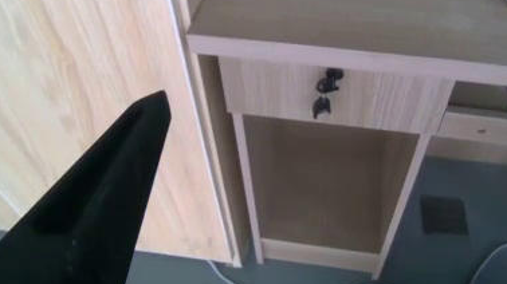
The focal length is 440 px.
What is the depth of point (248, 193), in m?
0.828
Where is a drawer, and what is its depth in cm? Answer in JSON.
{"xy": [395, 102], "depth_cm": 57.0}
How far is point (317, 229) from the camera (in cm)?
100.2
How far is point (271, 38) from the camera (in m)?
0.510
